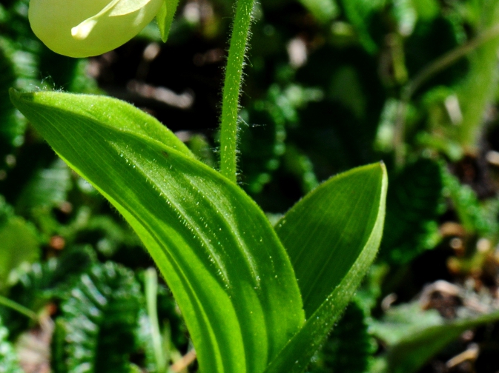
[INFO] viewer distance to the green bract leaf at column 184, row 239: 23.8 cm
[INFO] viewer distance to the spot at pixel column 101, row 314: 34.3 cm
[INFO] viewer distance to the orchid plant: 23.4 cm
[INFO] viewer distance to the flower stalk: 23.9 cm
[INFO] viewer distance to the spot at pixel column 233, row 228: 23.7 cm
